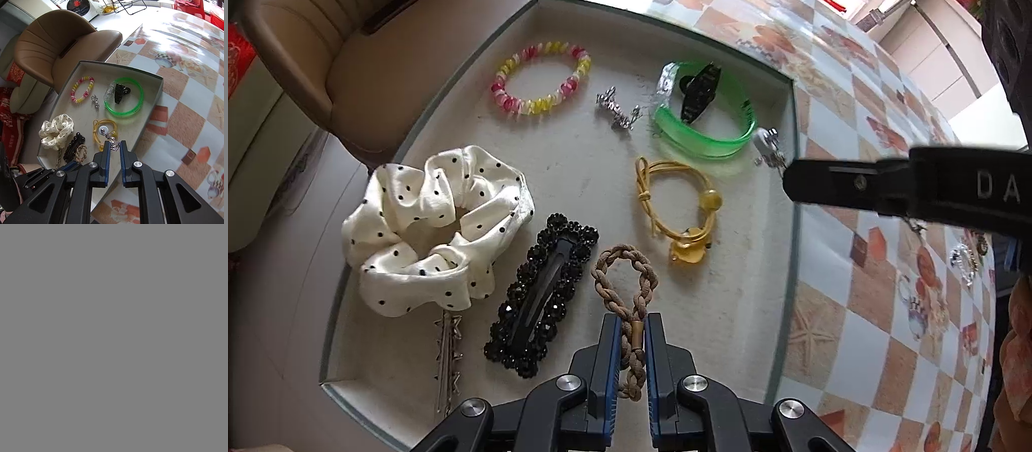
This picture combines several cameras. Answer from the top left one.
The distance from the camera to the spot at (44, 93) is 1078 millimetres.
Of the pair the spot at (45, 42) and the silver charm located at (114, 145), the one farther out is the spot at (45, 42).
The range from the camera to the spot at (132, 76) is 195 millimetres.
